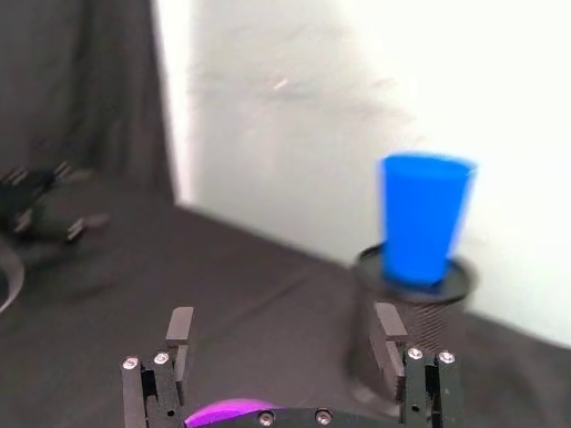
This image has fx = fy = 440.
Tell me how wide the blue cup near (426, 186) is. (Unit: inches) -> 1.9 in, roughly.
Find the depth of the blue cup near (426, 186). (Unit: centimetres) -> About 27.6 cm from the camera.
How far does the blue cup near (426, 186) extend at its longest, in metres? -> It measures roughly 0.096 m.
